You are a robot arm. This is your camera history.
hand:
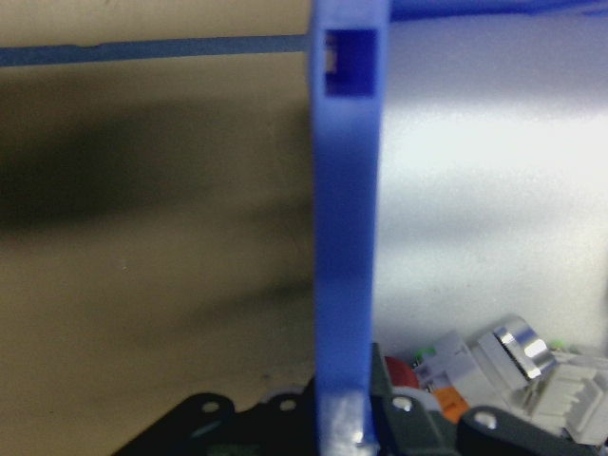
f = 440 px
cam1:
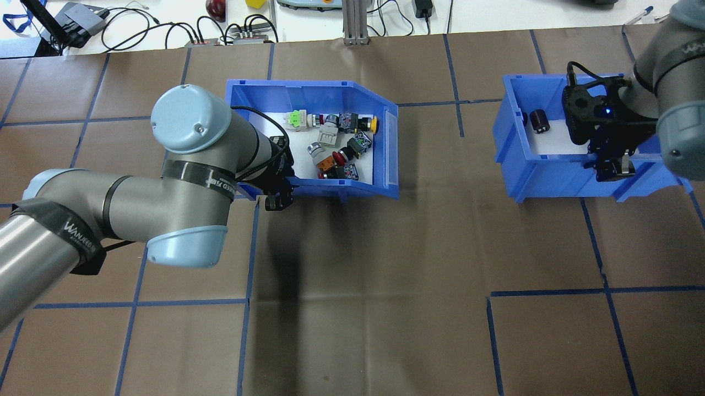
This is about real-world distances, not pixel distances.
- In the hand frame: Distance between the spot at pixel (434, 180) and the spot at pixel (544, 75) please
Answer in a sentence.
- The direct distance between the spot at pixel (434, 180) and the spot at pixel (544, 75) works out to 2.5in.
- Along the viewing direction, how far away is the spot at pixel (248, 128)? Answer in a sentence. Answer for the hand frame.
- The camera is separated from the spot at pixel (248, 128) by 11.1in.
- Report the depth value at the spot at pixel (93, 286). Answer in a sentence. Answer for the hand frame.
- The camera's distance to the spot at pixel (93, 286) comes out to 11.4in.
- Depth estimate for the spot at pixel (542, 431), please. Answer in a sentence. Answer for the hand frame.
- Measured from the camera, the spot at pixel (542, 431) is 4.0in away.
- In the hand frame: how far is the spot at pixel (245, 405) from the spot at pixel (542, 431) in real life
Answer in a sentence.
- The distance separating the spot at pixel (542, 431) and the spot at pixel (245, 405) is roughly 11.1in.
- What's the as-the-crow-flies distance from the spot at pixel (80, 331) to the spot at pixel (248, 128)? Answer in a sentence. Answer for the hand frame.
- The spot at pixel (248, 128) lies at a distance from the spot at pixel (80, 331) of about 7.0in.
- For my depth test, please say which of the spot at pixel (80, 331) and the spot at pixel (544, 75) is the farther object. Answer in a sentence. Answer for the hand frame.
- Looking at the spot at pixel (80, 331) and the spot at pixel (544, 75), the one further back is the spot at pixel (80, 331).
